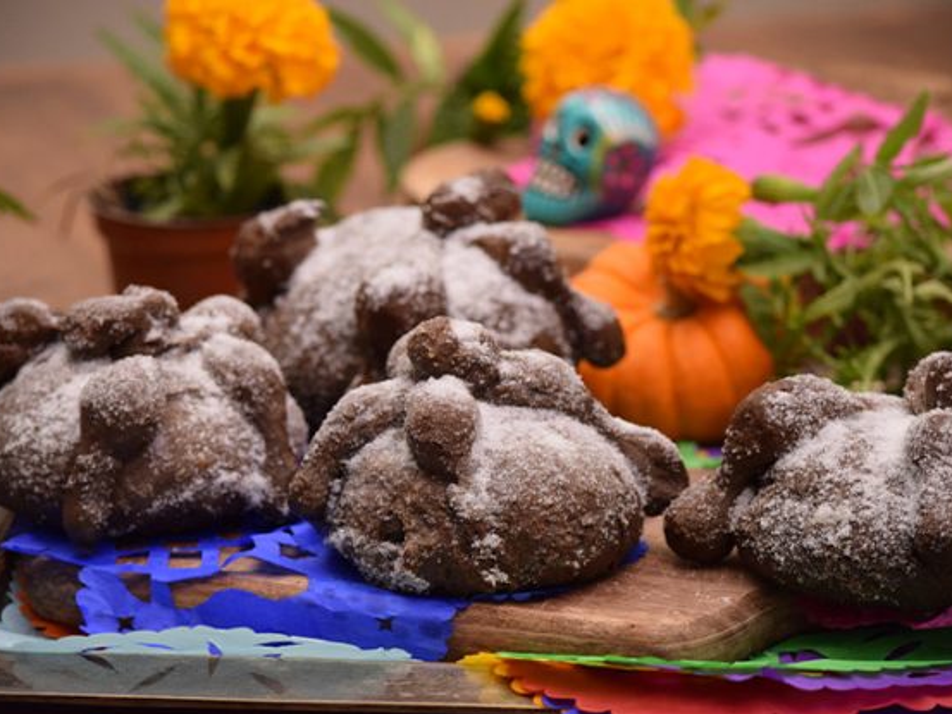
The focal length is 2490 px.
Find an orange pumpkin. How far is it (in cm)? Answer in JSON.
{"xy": [672, 350], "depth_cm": 98.1}
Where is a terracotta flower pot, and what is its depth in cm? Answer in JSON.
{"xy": [166, 248], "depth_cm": 110.0}
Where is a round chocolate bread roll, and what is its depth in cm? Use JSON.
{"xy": [482, 468], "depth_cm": 79.7}
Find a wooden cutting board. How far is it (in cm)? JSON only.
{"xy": [556, 621], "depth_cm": 79.0}
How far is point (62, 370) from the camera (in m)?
0.845
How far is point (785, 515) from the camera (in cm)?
79.7
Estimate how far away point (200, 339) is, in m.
0.858
